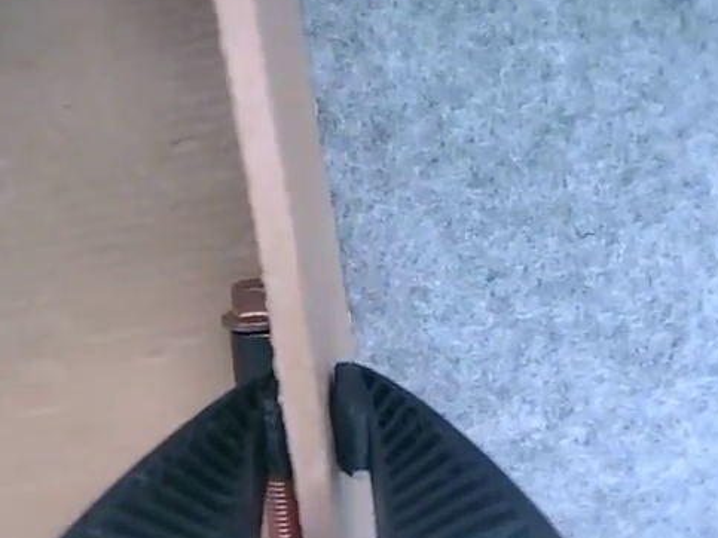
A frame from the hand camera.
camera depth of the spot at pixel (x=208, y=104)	0.169 metres
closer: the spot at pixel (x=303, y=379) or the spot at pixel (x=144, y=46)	the spot at pixel (x=303, y=379)
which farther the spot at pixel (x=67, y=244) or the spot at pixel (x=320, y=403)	the spot at pixel (x=67, y=244)
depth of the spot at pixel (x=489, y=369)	0.170 metres
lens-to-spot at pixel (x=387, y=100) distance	0.166 metres
